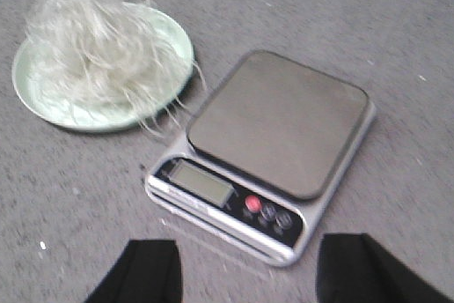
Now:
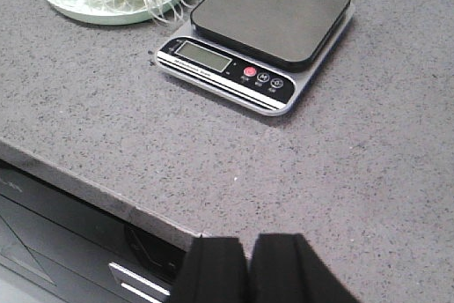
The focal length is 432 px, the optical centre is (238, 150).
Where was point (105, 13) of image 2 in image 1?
[90, 121]
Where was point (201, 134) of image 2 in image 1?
[198, 283]
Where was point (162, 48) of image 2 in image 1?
[154, 173]
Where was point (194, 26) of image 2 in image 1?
[191, 146]
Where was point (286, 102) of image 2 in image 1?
[294, 246]
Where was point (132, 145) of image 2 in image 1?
hidden
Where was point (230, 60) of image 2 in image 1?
[231, 188]
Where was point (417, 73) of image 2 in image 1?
[444, 190]
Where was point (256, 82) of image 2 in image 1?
[260, 219]
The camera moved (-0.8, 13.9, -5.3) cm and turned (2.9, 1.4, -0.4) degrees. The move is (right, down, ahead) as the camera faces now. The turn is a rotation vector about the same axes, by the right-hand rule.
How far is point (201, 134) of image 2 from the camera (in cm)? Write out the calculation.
In image 1: (198, 283)
Lens distortion: small
Corrected for the turn = (198, 283) rotated by (-2.9, -1.4, 0.4) degrees = (186, 307)
Disparity in y = 307 - 134 = 173 px
Pixels from centre = 307 - 150 = 157 px
Depth = (focal length · move down - pixels from centre · move ahead) / disparity = (432 · 13.9 - 157 · (-5.3)) / 173 = (6004.8 - (-832.1)) / 173 = 6836.9 / 173 = 39.5 cm
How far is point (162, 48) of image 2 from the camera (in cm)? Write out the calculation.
In image 1: (154, 173)
Lens distortion: small
Corrected for the turn = (154, 173) rotated by (-2.9, -1.4, 0.4) degrees = (142, 195)
Disparity in y = 195 - 48 = 147 px
Pixels from centre = 195 - 150 = 45 px
Depth = (focal length · move down - pixels from centre · move ahead) / disparity = (432 · 13.9 - 45 · (-5.3)) / 147 = (6004.8 - (-238.5)) / 147 = 6243.3 / 147 = 42.5 cm
